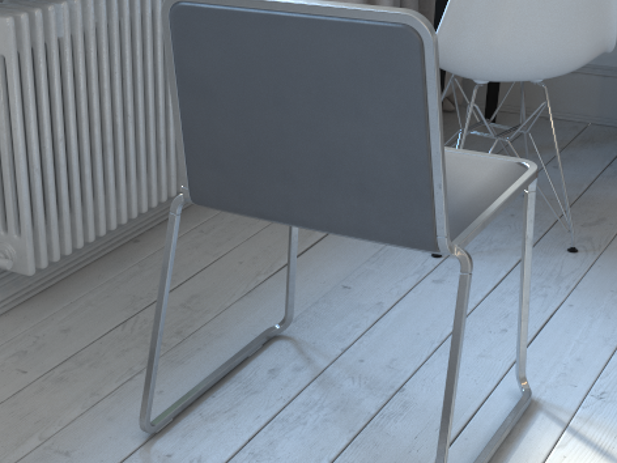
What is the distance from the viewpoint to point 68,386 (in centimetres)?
221

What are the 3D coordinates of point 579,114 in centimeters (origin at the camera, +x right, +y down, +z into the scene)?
(88, -37, 396)

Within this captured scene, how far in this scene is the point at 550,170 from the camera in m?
3.49

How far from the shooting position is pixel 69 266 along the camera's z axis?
272 cm

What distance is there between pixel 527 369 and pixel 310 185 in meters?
0.79

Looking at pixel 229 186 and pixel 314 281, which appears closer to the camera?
pixel 229 186

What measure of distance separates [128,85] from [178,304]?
508 millimetres

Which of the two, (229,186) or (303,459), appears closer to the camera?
(229,186)

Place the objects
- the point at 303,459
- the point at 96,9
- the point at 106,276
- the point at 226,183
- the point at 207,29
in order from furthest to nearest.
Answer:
the point at 106,276 > the point at 96,9 > the point at 303,459 > the point at 226,183 > the point at 207,29

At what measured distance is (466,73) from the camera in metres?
2.76

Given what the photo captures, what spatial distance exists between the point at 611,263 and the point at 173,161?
1.08 m

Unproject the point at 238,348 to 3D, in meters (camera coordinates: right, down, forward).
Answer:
(-0.14, 0.24, 2.38)

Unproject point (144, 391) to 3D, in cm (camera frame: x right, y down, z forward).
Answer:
(-29, 28, 200)

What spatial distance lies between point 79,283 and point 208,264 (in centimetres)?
32

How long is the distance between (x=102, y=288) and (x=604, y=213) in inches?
53.5

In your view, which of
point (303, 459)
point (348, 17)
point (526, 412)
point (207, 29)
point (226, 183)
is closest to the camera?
point (348, 17)

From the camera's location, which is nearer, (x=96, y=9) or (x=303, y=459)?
(x=303, y=459)

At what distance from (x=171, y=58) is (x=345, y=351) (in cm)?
85

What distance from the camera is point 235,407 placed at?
2.16 metres

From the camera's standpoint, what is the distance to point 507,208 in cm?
319

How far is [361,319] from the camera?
2521 millimetres

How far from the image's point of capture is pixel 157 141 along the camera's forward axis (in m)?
2.81

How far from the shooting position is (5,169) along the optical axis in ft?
7.75
